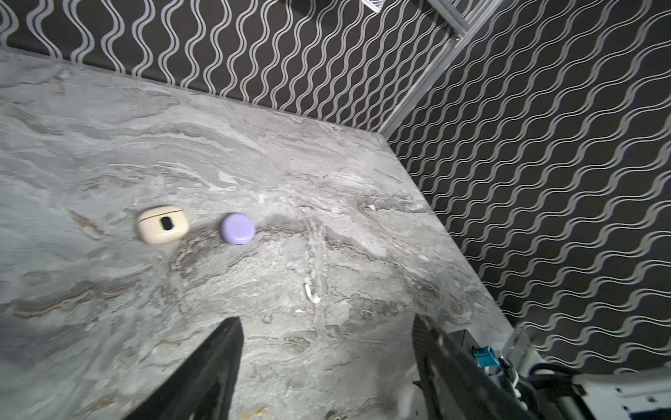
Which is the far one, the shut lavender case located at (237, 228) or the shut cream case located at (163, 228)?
the shut lavender case
